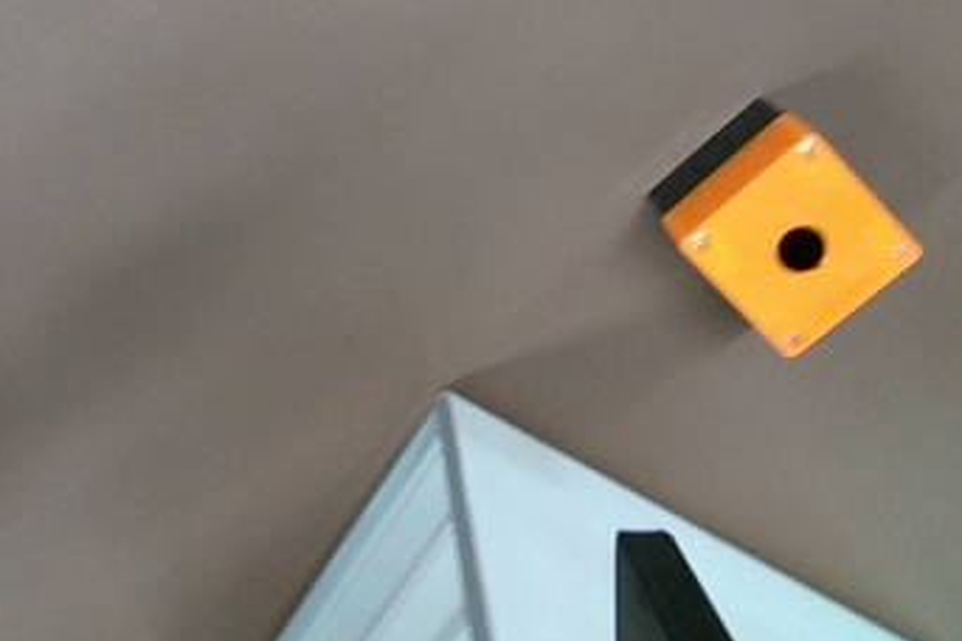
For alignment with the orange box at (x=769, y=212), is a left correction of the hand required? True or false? false
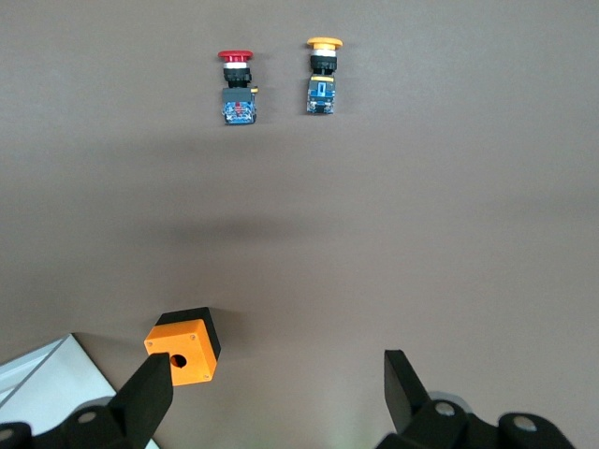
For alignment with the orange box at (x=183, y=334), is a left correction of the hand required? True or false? true
